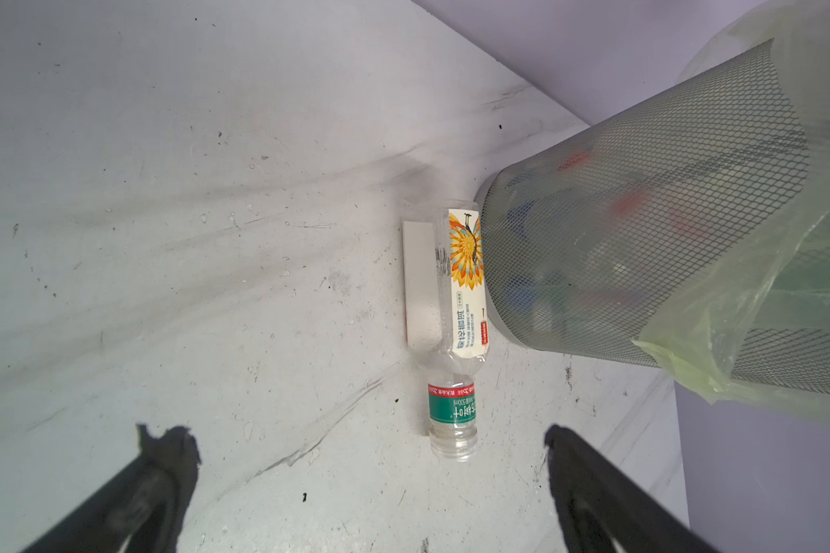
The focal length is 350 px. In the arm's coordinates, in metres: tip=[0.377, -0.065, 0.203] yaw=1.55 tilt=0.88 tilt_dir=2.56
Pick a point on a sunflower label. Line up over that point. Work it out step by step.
Sunflower label: at (465, 227)
Going straight down, the gripper lands at: (233, 380)
Offset right in the picture ≈ 0.161 m
Offset up in the picture ≈ 0.111 m
Picture right, in the arm's axes = (cos(yaw), sin(yaw)) = (cos(1.55), sin(1.55)) = (0.021, 1.000)
Picture up, in the arm's axes = (-sin(yaw), cos(yaw)) = (-1.000, 0.021)
Move = offset right · picture right + offset up · picture up = 0.161 · (0.021, 1.000) + 0.111 · (-1.000, 0.021) = (-0.108, 0.163) m
New position = tip + move = (0.377, -0.065) + (-0.108, 0.163) = (0.269, 0.098) m
Length of the move = √((-0.108)² + 0.163²) = 0.196 m
Lined up before the move (within 0.02 m)? 0.196 ≥ 0.02, so no
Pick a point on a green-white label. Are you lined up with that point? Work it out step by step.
Green-white label: at (451, 401)
Going straight down, the gripper lands at: (233, 380)
Offset right in the picture ≈ 0.164 m
Offset up in the picture ≈ -0.021 m
Picture right, in the arm's axes = (cos(yaw), sin(yaw)) = (cos(1.55), sin(1.55)) = (0.021, 1.000)
Picture up, in the arm's axes = (-sin(yaw), cos(yaw)) = (-1.000, 0.021)
Move = offset right · picture right + offset up · picture up = 0.164 · (0.021, 1.000) + (-0.021) · (-1.000, 0.021) = (0.024, 0.164) m
New position = tip + move = (0.377, -0.065) + (0.024, 0.164) = (0.401, 0.099) m
Length of the move = √(0.024² + 0.164²) = 0.166 m
Lined up (within 0.02 m)? 0.166 ≥ 0.02, so no
